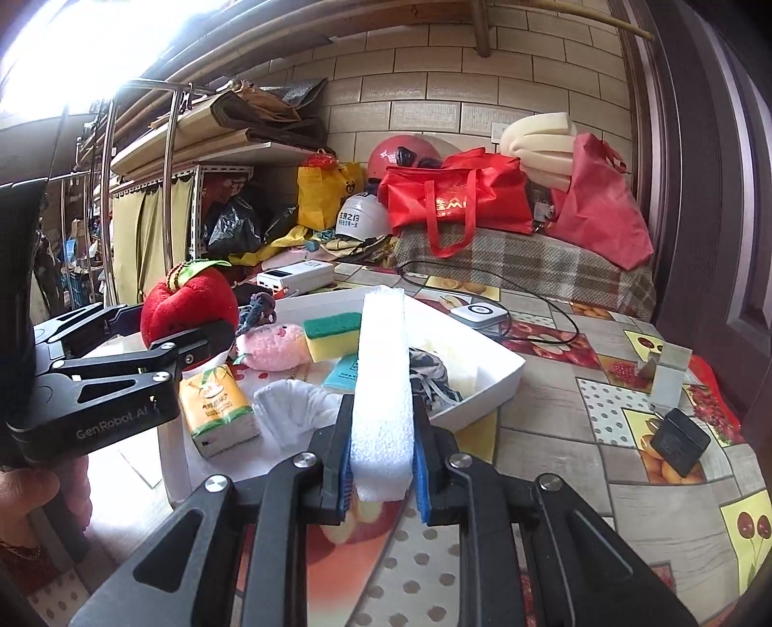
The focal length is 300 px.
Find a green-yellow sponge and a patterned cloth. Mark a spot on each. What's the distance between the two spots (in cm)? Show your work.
Green-yellow sponge: pixel (333, 335), depth ≈ 25.4 cm
Patterned cloth: pixel (434, 381), depth ≈ 21.5 cm
Gap in the image plane ≈ 8.7 cm
Depth gap = 25.4 - 21.5 = 3.9 cm
Distance = √(gap in the image plane² + depth gap²) = √(8.7² + 3.9²) = 9.5 cm
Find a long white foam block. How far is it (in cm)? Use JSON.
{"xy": [384, 381], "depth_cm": 10.9}
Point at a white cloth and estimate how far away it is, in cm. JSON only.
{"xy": [295, 410], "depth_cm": 19.2}
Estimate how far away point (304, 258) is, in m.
0.890
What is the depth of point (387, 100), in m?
0.908
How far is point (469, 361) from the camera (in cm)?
30.4
